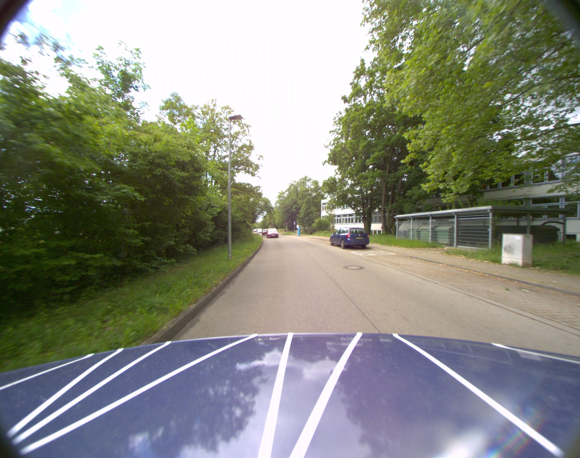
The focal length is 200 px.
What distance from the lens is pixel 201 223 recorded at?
35.4 feet

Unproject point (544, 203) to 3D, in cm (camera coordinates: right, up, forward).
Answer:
(3117, 343, 2503)

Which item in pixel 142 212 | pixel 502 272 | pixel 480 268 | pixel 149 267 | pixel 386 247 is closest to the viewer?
pixel 142 212

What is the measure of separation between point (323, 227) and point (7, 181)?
140 feet

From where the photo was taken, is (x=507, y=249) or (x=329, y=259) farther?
(x=329, y=259)

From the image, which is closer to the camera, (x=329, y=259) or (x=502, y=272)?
(x=502, y=272)

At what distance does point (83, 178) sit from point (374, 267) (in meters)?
8.87

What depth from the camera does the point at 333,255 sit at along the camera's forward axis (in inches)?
493

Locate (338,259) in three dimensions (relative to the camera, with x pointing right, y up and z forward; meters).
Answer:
(2.50, -1.50, 10.72)

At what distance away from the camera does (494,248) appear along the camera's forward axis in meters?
10.8

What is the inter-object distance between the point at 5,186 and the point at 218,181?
4.82 m

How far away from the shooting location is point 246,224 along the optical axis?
101 ft

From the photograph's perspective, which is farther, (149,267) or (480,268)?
(480,268)

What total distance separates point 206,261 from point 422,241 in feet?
51.8

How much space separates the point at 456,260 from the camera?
30.4ft

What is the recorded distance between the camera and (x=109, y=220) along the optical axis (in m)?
3.73

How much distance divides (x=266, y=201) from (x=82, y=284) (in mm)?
46521

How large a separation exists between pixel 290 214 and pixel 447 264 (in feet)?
212

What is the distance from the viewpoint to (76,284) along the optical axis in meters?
3.80

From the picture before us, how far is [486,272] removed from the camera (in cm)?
687

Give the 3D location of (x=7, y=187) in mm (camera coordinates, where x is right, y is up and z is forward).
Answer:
(-4863, 740, 3489)

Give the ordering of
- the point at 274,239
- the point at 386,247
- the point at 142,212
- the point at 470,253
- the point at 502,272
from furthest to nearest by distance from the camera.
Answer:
the point at 274,239
the point at 386,247
the point at 470,253
the point at 502,272
the point at 142,212

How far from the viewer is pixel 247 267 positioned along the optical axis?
28.9 ft
